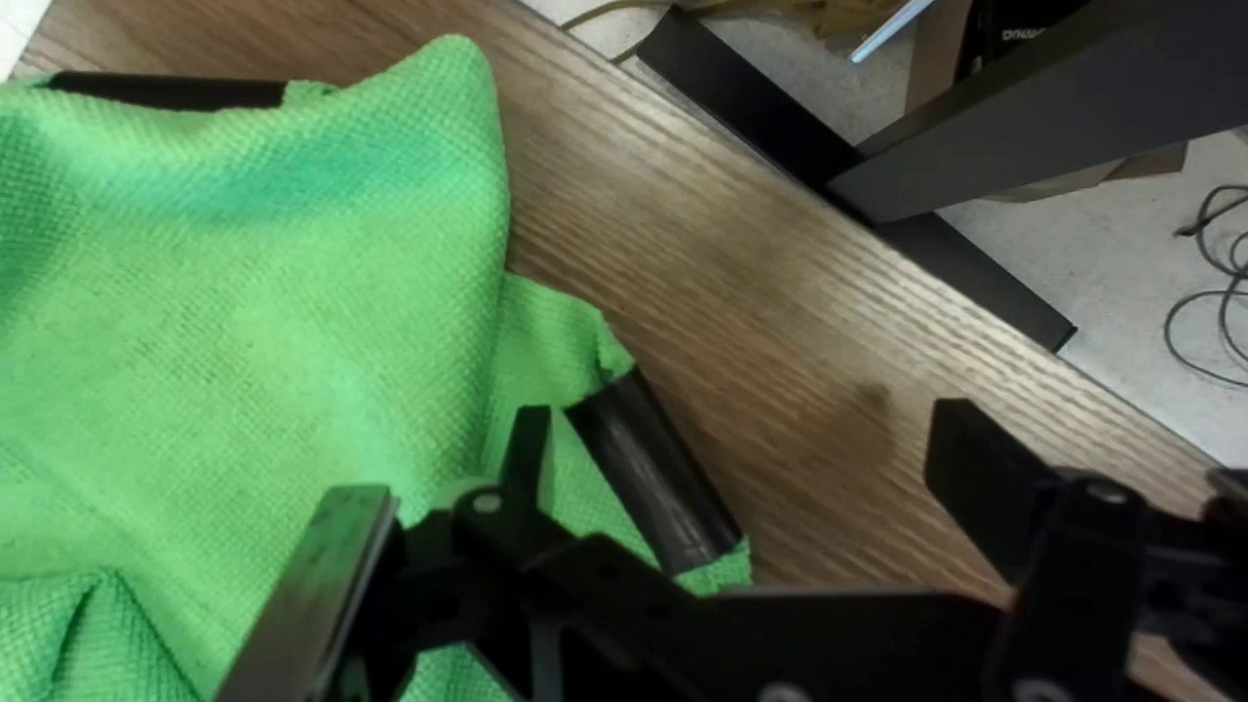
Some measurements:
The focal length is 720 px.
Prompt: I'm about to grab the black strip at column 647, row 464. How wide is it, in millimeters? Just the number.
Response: 19

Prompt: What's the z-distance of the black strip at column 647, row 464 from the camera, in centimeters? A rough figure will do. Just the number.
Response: 16

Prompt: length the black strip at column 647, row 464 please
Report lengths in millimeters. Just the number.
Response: 46

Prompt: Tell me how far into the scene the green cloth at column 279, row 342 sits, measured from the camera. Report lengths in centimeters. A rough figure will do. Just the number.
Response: 15

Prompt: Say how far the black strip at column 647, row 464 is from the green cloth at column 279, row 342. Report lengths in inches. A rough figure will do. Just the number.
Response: 3

